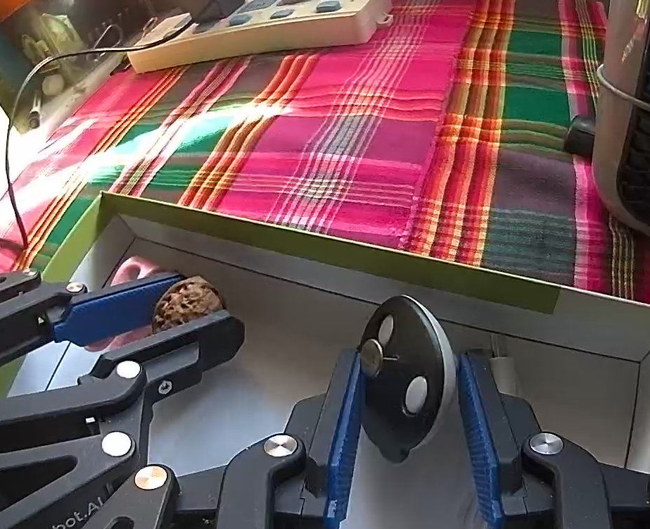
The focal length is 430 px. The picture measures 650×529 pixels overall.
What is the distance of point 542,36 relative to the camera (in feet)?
0.794

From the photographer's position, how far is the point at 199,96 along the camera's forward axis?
11.98 inches

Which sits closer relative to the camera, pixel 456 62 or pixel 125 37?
pixel 456 62

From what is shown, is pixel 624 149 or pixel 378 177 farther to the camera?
pixel 378 177

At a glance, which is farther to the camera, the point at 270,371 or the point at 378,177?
the point at 378,177

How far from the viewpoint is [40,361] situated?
0.175 meters

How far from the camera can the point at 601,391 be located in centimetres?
11.2

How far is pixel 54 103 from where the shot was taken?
43.6cm

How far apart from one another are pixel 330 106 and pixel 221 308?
145 mm

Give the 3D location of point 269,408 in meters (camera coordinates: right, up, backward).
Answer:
(-0.020, -0.050, -0.145)

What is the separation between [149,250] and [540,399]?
18.7 centimetres

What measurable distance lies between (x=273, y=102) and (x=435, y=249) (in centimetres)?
15.6

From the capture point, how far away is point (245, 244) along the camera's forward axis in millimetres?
162

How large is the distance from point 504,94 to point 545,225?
0.320ft

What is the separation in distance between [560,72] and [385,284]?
7.35 inches

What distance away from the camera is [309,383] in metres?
0.146

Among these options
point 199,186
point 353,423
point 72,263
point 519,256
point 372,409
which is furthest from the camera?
point 199,186

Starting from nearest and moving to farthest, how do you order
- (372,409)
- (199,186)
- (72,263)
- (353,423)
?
(353,423) < (372,409) < (72,263) < (199,186)

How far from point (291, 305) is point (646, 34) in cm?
15.2

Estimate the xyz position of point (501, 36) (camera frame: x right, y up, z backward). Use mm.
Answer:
(115, 158, -251)

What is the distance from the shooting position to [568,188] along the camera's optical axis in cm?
16.3

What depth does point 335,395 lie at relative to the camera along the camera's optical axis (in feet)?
0.321

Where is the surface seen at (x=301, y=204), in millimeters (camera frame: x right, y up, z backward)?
(-11, 27, -199)
